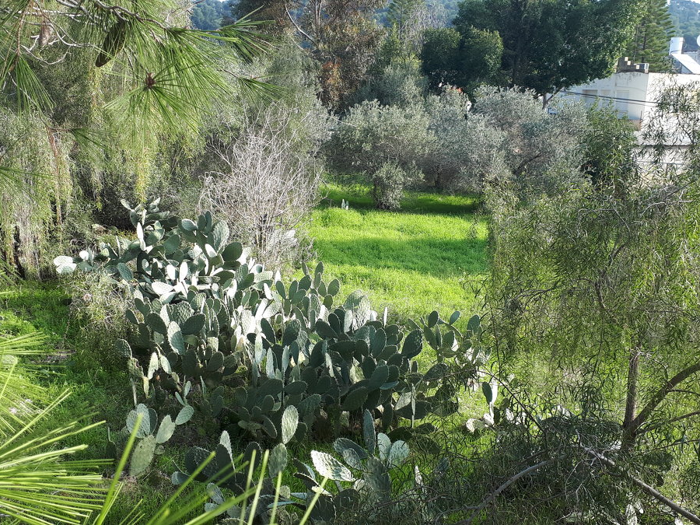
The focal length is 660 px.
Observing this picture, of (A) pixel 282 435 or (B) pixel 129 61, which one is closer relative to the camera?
(B) pixel 129 61

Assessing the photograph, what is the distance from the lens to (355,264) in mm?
8886

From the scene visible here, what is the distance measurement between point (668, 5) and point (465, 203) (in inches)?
623

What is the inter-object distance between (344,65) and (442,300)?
46.0ft

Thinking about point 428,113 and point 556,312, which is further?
point 428,113

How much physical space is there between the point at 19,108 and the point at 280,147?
7.18 meters

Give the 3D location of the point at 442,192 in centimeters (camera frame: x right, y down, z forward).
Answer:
(198, -150, 1421)

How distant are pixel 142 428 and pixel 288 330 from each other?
115 cm

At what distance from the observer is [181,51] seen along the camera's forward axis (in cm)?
176

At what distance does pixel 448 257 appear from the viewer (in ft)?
31.6

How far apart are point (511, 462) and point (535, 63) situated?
64.7 feet

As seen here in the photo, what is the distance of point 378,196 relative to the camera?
12787 millimetres

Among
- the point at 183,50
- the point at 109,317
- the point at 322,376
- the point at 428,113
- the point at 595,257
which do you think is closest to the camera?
the point at 183,50

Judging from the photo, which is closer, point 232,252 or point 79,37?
point 79,37

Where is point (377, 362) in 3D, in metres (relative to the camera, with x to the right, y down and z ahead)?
(0.16, 0.58, 3.85)

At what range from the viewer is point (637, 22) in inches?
770

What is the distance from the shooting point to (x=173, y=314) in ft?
13.7

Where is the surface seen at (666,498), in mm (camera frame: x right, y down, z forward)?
(994, 742, 2091)

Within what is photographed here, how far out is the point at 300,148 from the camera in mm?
10346

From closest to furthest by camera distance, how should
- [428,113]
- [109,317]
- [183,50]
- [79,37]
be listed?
[183,50] → [79,37] → [109,317] → [428,113]

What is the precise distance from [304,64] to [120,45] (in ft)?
41.6

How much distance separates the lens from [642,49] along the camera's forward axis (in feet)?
72.3

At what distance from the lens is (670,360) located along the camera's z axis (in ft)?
8.92
